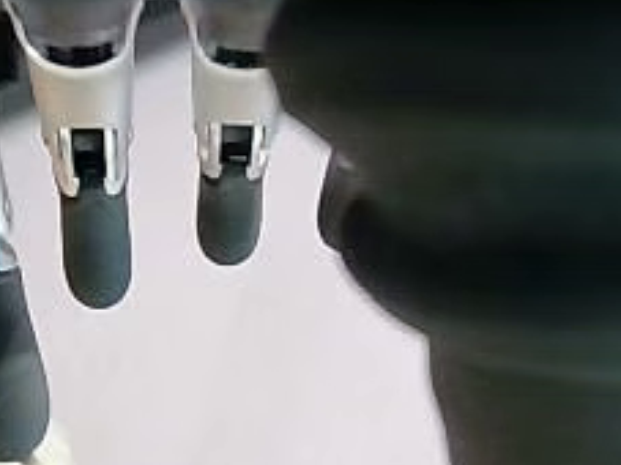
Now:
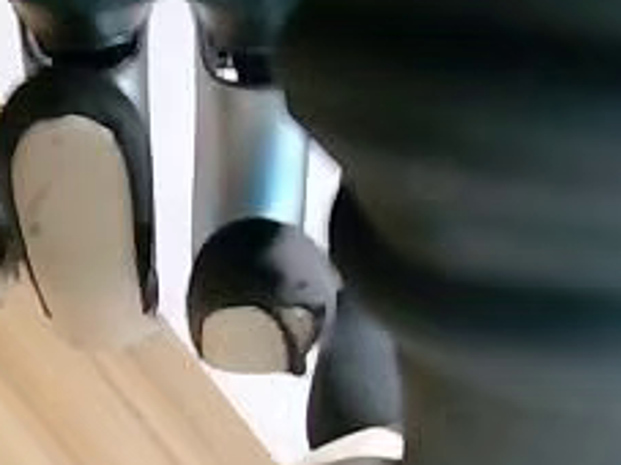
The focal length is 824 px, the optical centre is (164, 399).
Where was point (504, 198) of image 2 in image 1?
on the gripper
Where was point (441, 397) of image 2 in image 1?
on the gripper
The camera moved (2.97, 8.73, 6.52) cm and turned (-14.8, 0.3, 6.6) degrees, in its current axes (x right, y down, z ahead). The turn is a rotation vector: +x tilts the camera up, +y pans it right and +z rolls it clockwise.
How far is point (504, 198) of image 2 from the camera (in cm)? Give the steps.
Match in image 1: it moves with the camera, so can't triangulate
Estimated depth: about 5.2 cm
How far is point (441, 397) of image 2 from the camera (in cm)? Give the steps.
Match in image 1: it moves with the camera, so can't triangulate
Estimated depth: about 6.6 cm
